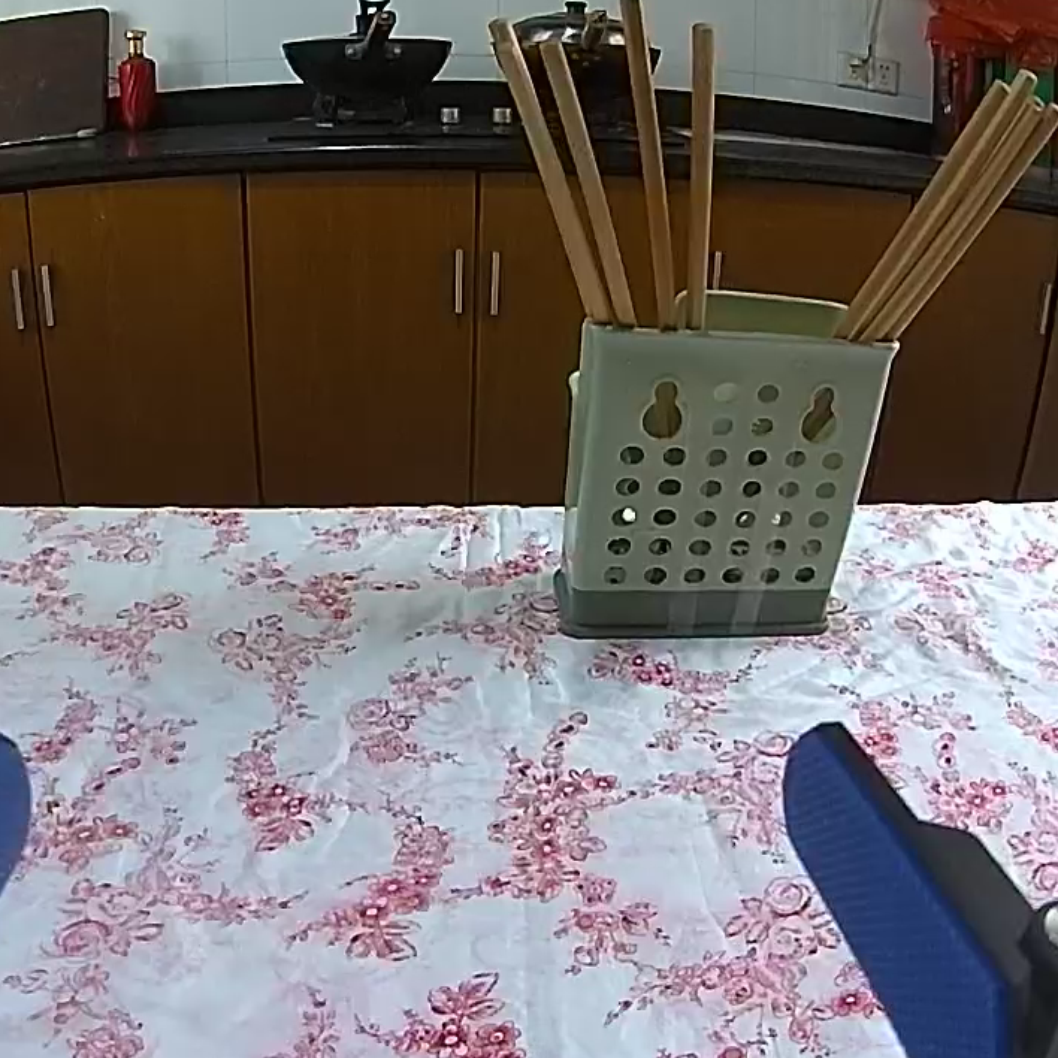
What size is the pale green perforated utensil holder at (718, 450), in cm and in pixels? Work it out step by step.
Real size ≈ 14.3 cm
Opposite edges: (710, 634), (741, 293)
Size in pixels = √((741 - 710)² + (634 - 293)²) = 342 px
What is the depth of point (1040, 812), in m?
0.256
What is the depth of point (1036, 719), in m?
0.303
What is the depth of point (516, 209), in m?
1.335
